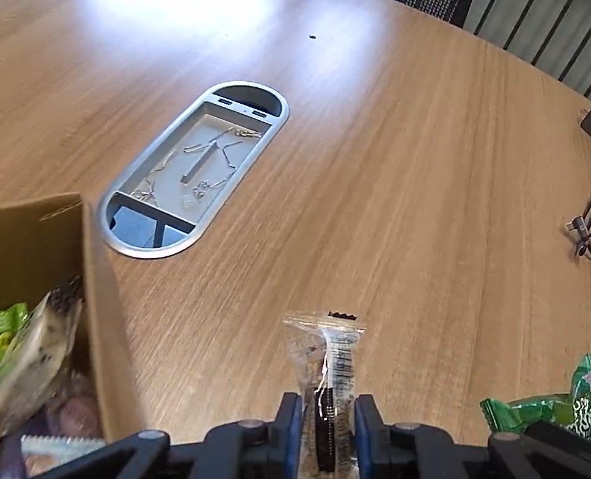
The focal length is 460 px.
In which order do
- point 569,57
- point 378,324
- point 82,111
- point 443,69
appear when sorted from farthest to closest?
point 569,57
point 443,69
point 82,111
point 378,324

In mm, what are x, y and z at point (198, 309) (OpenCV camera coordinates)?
(-66, 46, 302)

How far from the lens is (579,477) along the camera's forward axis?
0.07m

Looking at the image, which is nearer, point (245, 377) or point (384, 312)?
point (245, 377)

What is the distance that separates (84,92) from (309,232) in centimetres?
28.8

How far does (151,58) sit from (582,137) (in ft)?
2.08

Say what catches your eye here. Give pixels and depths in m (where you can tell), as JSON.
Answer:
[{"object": "grey oval cable tray", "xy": [197, 179]}, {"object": "wooden table", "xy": [395, 182], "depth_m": 0.426}, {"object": "clear-wrapped dark cookie packet", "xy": [327, 378]}]

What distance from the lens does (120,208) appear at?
34.2cm

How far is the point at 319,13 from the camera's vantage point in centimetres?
64.8

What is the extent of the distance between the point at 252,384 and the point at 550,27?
62.43 inches

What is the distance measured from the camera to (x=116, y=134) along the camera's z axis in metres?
0.40

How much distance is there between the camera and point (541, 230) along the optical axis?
435mm

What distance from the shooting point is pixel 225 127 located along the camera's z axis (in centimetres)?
42.5

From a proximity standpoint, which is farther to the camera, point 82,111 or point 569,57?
point 569,57

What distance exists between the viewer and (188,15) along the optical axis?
569 millimetres

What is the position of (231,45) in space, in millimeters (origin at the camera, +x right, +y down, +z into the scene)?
(-81, -244, 532)

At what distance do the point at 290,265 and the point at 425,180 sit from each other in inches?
7.16

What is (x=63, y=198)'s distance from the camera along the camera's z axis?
0.21 m
